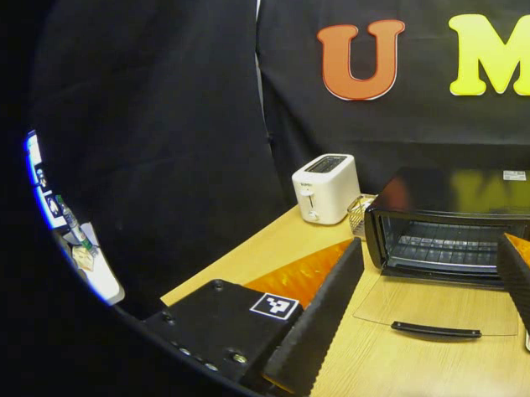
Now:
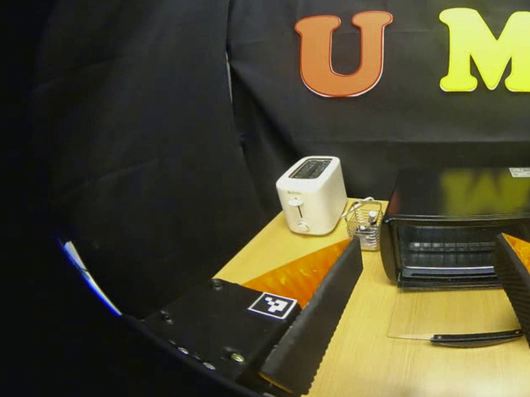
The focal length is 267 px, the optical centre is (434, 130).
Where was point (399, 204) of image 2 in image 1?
[388, 198]
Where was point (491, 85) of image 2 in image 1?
[499, 89]
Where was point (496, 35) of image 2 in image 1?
[504, 40]
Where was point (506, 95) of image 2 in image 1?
[515, 98]
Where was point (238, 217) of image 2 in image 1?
[262, 207]
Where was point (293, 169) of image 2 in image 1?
[310, 164]
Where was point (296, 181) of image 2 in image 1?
[309, 174]
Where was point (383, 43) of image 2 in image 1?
[397, 49]
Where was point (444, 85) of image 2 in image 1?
[453, 89]
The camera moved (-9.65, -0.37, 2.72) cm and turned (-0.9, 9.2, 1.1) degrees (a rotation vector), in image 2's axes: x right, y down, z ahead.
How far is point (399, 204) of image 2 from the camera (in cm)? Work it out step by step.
Same point in image 1: (388, 198)
Lens distortion: too large to triangulate
Depth ≈ 39.7 cm
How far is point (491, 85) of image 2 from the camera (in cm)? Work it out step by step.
Same point in image 1: (499, 89)
Lens distortion: too large to triangulate
Depth ≈ 74.4 cm
